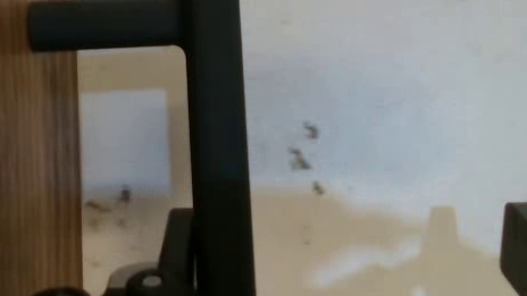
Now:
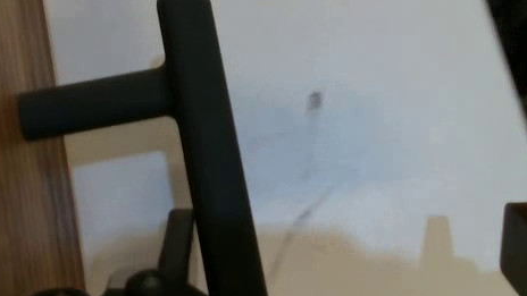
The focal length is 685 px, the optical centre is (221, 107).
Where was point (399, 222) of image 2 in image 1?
out of view
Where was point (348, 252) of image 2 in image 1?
out of view
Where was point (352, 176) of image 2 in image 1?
out of view
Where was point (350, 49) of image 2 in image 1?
out of view
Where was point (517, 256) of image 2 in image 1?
on the gripper
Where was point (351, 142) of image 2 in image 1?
out of view
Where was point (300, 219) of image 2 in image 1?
out of view
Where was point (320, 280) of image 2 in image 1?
out of view
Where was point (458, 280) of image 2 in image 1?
out of view
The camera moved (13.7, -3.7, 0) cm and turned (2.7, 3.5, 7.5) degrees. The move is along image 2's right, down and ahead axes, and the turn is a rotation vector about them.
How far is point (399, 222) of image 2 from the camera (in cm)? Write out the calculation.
Same point in image 1: out of view, so can't triangulate
Depth by eye ~ 24.5 cm
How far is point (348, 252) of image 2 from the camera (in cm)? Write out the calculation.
Same point in image 1: out of view, so can't triangulate
Depth by eye ~ 24.4 cm
